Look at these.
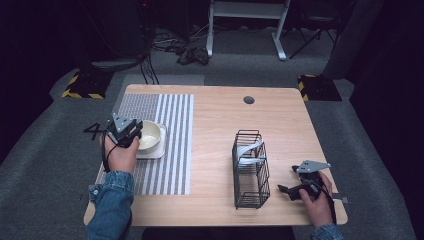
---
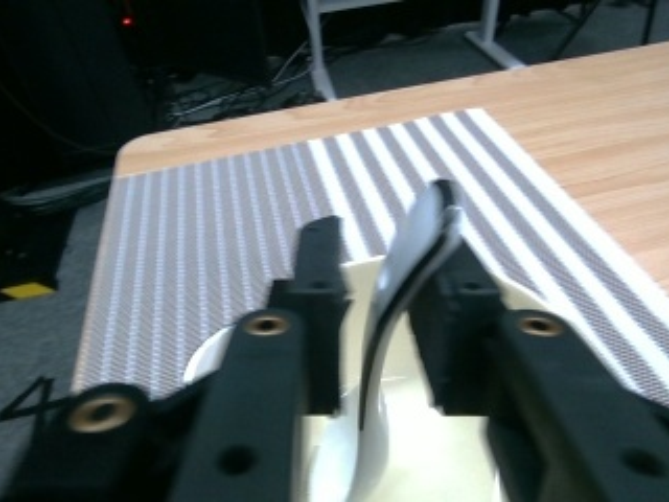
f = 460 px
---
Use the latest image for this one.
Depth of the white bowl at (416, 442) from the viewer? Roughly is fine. That's 187 millimeters.
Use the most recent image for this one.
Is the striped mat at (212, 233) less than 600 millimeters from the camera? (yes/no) yes
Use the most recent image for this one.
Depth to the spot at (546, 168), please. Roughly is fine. Somewhere near 318 millimeters.
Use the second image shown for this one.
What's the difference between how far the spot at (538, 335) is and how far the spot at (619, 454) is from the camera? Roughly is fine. Something like 21 millimeters.
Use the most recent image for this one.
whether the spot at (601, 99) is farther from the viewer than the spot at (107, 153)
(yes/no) no
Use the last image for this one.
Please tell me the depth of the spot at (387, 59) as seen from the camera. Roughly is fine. The spot at (387, 59) sits about 2023 millimeters away.
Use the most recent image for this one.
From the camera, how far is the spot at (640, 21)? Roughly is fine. 2053 millimeters from the camera.
